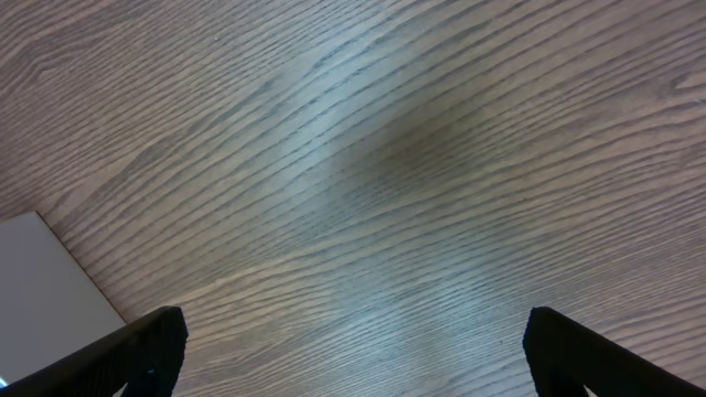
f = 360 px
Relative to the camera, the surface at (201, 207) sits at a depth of 28.3 centimeters.
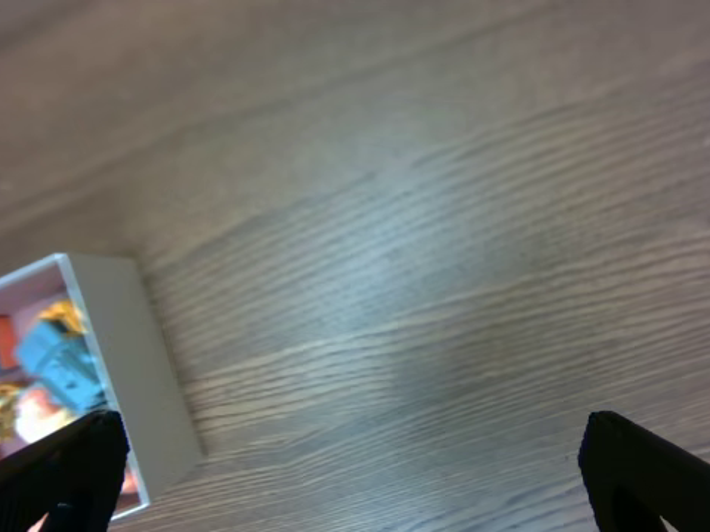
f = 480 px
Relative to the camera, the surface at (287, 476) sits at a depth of 40.7 centimeters.
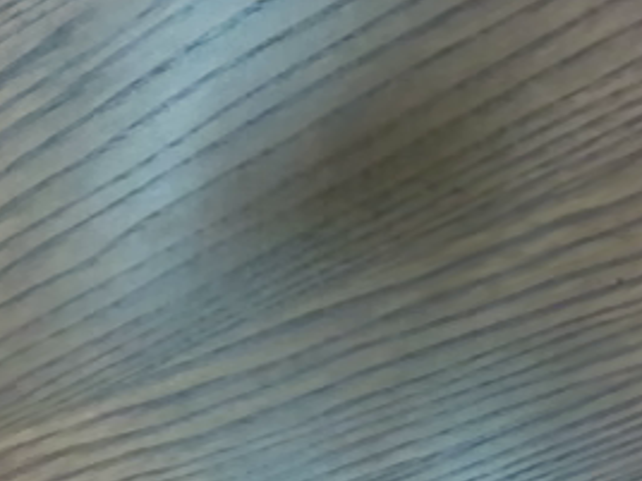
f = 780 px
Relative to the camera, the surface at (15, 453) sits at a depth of 28.3 centimeters.
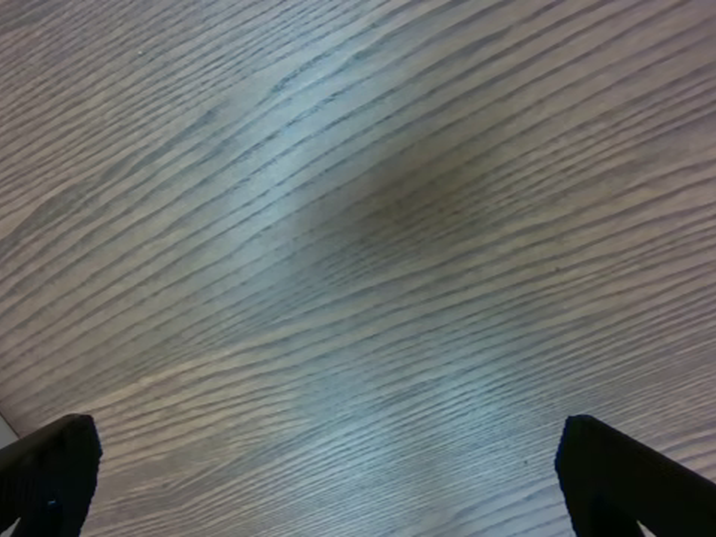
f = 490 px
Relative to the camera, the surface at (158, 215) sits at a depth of 26.2 centimeters.
